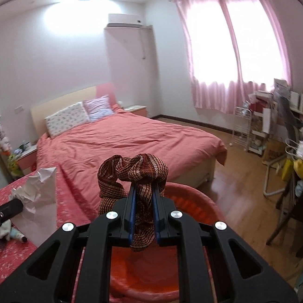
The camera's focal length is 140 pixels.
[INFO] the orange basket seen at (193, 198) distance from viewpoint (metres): 0.31
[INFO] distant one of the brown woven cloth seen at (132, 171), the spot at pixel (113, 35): spot at pixel (113, 35)
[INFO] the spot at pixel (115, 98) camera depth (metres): 2.49
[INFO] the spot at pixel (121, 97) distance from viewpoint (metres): 2.56
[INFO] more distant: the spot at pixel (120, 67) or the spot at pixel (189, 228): spot at pixel (120, 67)
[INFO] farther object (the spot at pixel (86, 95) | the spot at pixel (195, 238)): spot at pixel (86, 95)
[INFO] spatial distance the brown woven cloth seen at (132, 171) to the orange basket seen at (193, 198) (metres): 0.25
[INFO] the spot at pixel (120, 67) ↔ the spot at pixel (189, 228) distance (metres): 2.87
